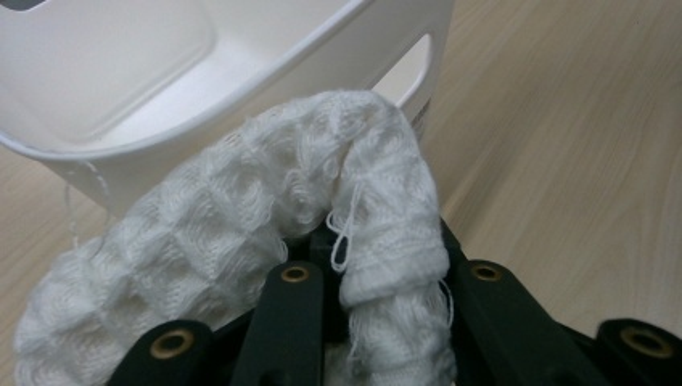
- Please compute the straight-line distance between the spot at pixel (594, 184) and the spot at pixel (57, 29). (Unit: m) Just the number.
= 0.38
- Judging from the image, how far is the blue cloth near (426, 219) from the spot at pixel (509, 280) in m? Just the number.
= Not in this picture.
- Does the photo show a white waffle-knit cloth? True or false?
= True.
